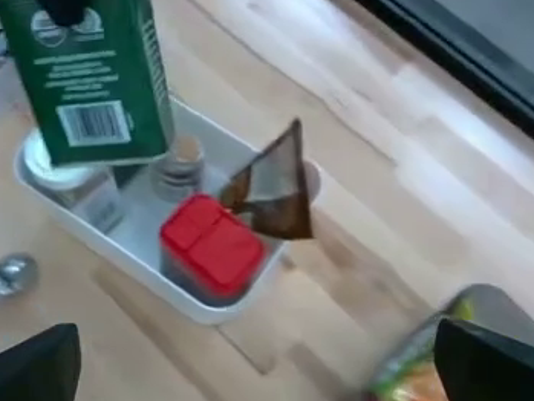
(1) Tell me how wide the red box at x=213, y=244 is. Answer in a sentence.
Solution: That'd be about 7.0 centimeters.
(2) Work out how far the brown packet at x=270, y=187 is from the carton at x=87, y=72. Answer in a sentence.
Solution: I get 18.6 centimeters.
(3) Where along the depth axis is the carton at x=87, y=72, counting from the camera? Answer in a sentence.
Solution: It's 20.1 centimeters away.
